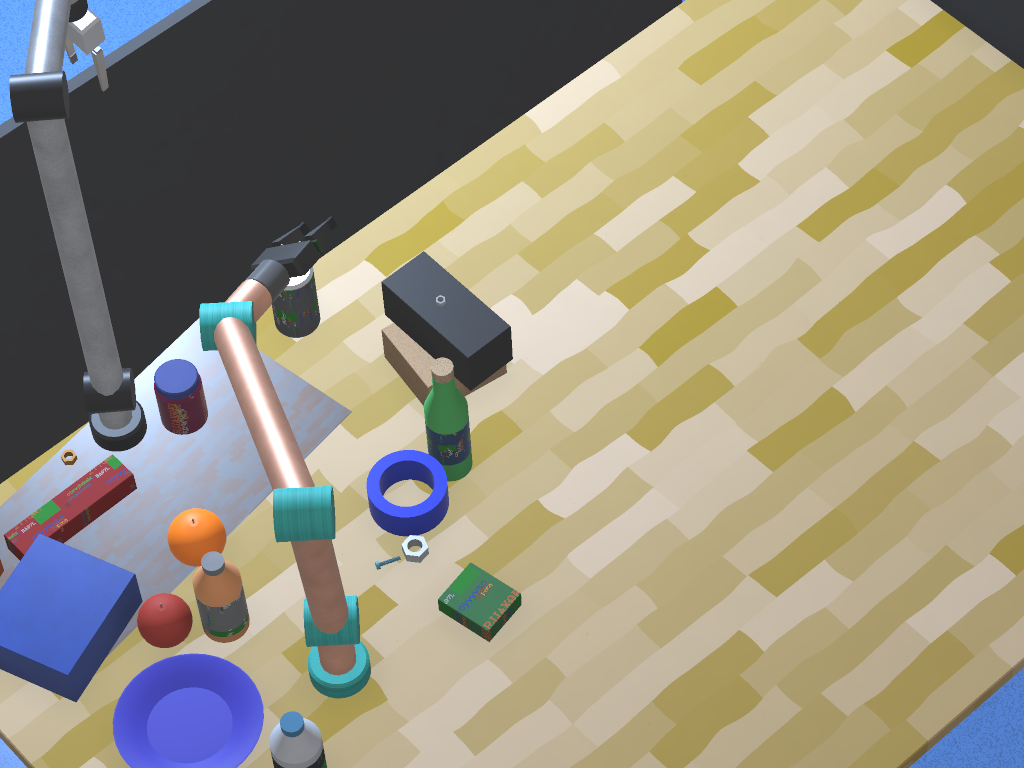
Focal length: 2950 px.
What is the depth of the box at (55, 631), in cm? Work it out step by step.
Real span ≈ 18.5 cm
Opposite edges: (33, 682), (89, 555)
Span in the image = √((89 - 33)² + (682 - 555)²) = 139 px
Distance = focal length × real span / span in the image = 2950 × 18.5 / 139 = 392.6 cm
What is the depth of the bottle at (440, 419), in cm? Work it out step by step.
Real span ≈ 5.8 cm
Opposite edges: (425, 421), (468, 417)
Span in the image = √((468 - 425)² + (421 - 417)²) = 43 px
Distance = focal length × real span / span in the image = 2950 × 5.8 / 43 = 397.9 cm
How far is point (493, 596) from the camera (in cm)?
394.9
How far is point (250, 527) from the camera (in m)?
4.061
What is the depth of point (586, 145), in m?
4.435
